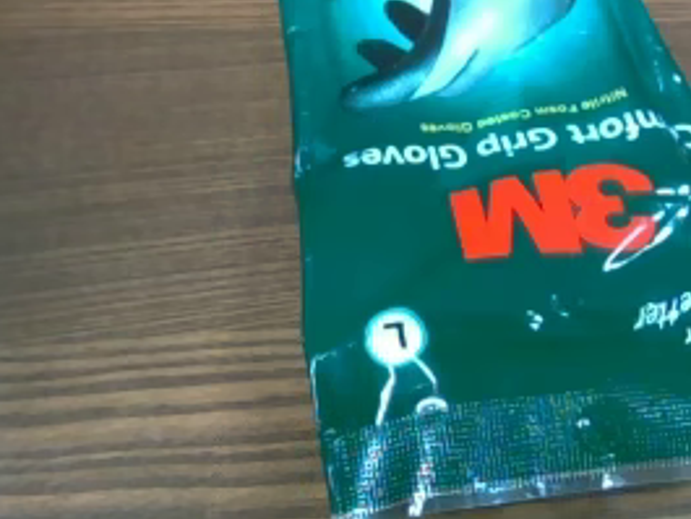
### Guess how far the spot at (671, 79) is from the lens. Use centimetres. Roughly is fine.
27 cm

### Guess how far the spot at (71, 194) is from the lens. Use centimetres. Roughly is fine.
26 cm

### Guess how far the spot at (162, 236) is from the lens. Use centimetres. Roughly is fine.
26 cm

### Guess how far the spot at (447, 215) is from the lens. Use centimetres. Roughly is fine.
24 cm

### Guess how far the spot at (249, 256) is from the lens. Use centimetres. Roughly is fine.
26 cm

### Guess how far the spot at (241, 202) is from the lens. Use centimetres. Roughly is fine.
27 cm

